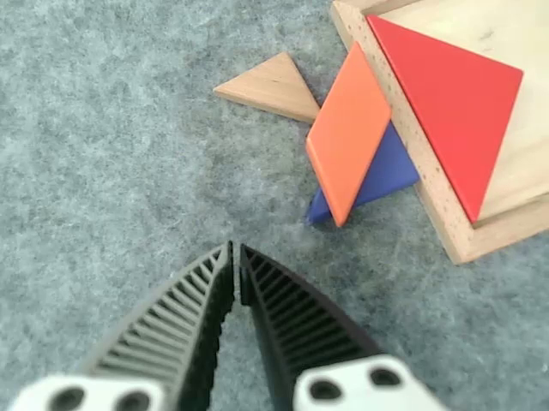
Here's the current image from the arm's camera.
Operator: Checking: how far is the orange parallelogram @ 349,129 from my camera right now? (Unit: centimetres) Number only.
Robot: 12.5
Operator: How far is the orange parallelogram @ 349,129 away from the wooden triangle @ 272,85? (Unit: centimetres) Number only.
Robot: 3.6
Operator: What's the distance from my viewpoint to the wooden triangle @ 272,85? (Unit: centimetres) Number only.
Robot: 14.3
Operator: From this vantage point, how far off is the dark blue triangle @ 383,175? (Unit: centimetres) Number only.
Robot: 13.4
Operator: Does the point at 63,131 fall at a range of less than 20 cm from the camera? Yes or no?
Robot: yes
